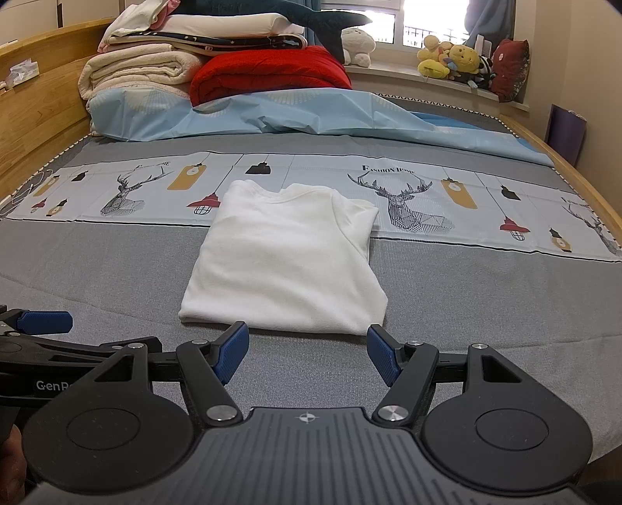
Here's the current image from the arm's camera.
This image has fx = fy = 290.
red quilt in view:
True
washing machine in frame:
False
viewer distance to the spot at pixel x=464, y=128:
86.7 centimeters
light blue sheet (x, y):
x=295, y=117
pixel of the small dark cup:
Not in frame
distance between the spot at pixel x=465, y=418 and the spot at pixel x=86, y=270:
52.3 centimeters
